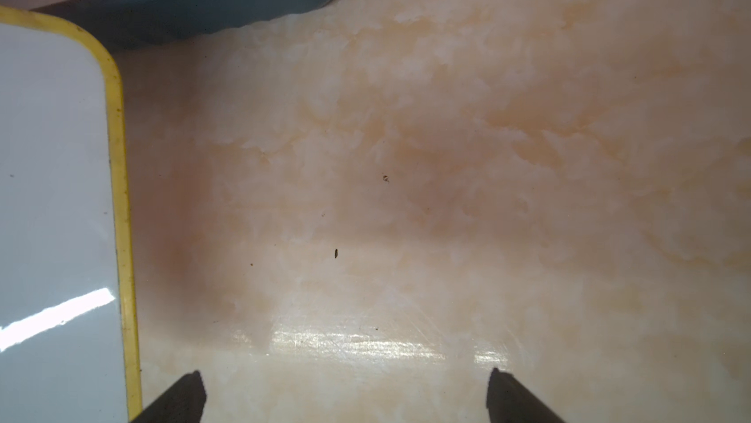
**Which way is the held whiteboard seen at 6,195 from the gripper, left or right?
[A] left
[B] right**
A

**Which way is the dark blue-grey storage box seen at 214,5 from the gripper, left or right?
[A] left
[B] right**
A

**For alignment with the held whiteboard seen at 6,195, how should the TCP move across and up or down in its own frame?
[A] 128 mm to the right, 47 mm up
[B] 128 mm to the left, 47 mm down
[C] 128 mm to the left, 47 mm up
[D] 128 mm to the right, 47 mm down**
C

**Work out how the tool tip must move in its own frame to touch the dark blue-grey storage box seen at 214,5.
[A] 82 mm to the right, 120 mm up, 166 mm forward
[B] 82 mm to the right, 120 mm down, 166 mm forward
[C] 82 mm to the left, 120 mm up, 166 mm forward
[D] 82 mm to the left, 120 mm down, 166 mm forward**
C

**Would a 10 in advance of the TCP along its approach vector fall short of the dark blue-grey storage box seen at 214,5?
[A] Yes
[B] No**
B

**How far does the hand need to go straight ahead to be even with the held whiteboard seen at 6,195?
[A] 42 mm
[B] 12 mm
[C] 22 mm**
A

